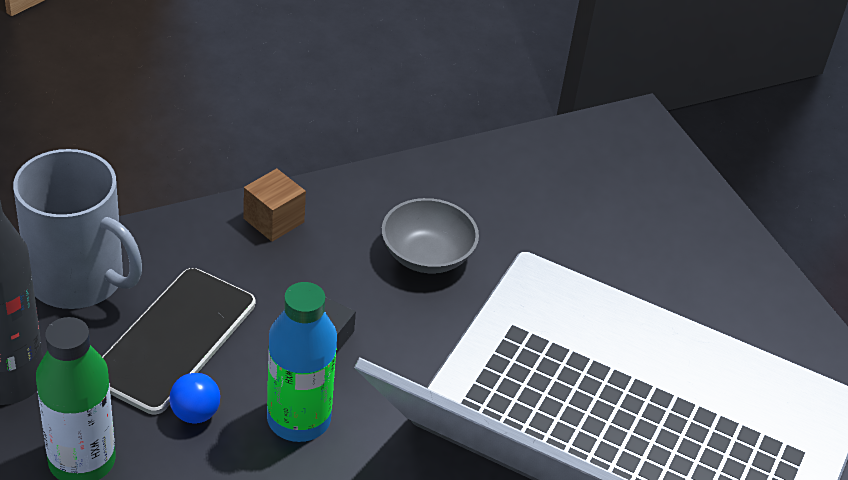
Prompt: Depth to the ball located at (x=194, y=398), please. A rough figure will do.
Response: 4 feet

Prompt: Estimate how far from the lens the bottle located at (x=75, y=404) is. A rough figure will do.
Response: 4 feet

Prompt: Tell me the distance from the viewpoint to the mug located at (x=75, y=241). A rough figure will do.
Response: 4 feet

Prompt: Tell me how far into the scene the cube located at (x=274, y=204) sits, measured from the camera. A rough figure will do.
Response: 4 feet

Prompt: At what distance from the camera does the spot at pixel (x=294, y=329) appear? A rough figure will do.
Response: 4 feet

